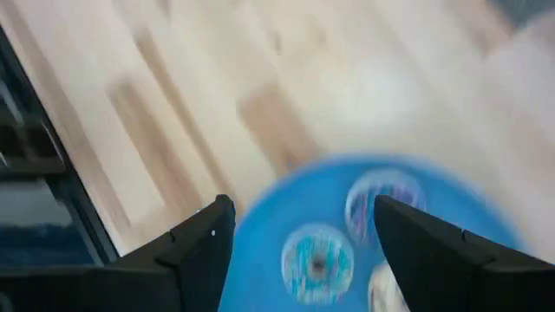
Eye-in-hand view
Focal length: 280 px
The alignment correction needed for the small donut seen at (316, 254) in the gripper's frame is 1.5 cm right and 7.0 cm down.
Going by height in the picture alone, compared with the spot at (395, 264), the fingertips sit higher.
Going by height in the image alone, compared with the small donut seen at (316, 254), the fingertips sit higher.
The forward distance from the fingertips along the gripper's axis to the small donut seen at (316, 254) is 5.7 cm.
